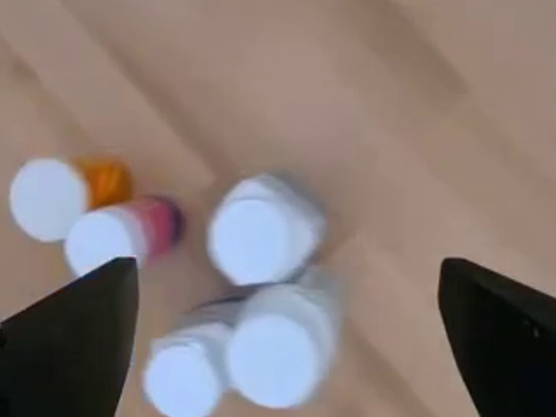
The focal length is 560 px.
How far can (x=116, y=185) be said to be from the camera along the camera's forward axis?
33.7cm

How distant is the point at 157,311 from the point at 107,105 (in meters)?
0.14

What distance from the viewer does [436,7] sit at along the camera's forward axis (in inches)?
12.03

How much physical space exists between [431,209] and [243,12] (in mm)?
157

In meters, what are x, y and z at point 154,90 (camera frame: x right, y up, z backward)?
(-0.078, 0.073, -0.342)

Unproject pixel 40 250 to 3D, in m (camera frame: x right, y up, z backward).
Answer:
(-0.162, -0.029, -0.373)

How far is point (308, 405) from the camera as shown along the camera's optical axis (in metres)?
0.35

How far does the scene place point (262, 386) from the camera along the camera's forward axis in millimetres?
254

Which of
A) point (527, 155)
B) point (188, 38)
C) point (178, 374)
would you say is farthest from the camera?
point (188, 38)

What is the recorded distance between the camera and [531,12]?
29.8cm

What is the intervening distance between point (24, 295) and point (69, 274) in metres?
0.04

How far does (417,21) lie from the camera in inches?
12.15

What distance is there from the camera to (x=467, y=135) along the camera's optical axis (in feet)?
1.03

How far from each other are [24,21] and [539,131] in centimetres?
31.9

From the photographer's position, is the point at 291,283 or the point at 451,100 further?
the point at 451,100

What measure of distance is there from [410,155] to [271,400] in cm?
15.4

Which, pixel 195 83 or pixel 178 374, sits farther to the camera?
pixel 195 83

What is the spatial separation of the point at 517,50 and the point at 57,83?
0.28 meters

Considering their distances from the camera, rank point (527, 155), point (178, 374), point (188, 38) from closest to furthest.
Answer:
point (178, 374) < point (527, 155) < point (188, 38)

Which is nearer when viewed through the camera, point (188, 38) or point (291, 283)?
point (291, 283)

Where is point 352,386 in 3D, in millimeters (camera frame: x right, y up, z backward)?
(44, -107, -346)

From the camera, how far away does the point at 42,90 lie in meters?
0.36

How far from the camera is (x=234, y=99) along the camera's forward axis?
1.093 feet
